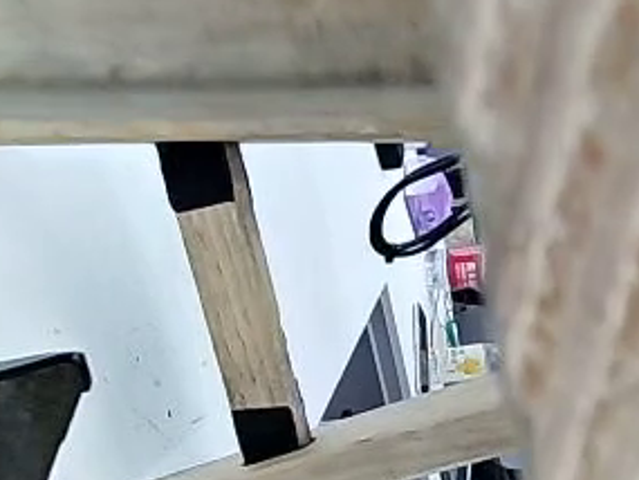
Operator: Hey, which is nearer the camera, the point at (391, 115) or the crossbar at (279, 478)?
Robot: The point at (391, 115) is nearer the lens.
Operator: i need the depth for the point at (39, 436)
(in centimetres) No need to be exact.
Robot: The point at (39, 436) sits about 9 centimetres away.
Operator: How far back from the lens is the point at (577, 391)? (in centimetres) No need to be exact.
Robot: The camera is 3 centimetres from the point at (577, 391).
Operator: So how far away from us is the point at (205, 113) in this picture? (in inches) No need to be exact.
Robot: Looks like 2 inches.
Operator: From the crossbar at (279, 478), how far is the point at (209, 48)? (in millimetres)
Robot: Around 177 millimetres, point to point.
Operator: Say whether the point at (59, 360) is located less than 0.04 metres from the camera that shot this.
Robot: nope
